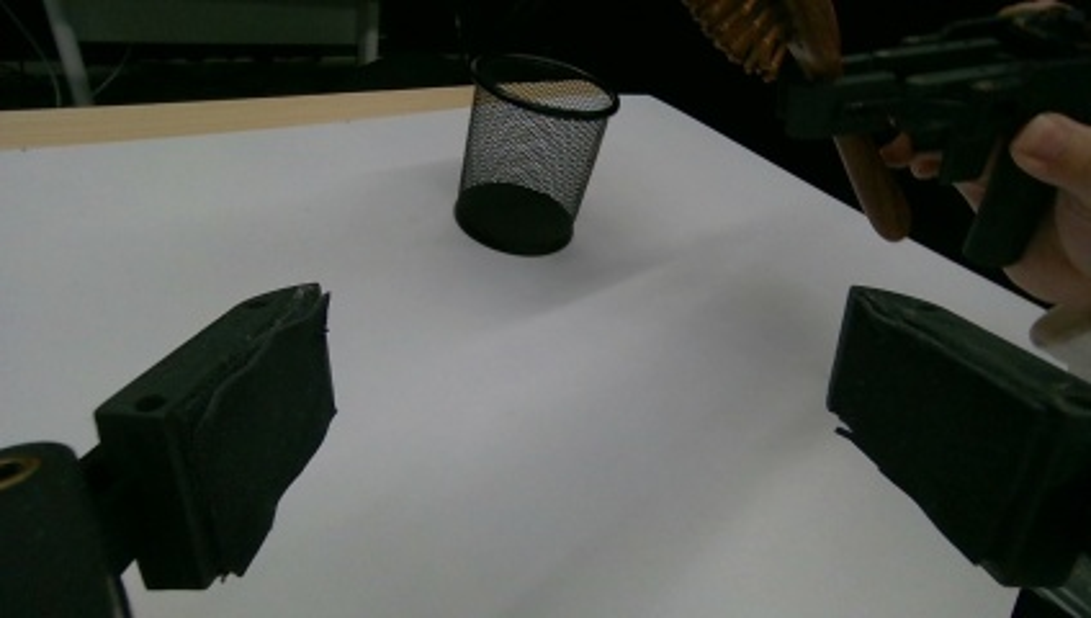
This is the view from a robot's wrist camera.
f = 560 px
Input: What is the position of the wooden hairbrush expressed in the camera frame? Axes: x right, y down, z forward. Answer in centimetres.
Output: (8.2, -10.5, 21.1)
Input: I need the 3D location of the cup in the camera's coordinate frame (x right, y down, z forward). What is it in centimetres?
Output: (-0.1, -10.6, 29.6)
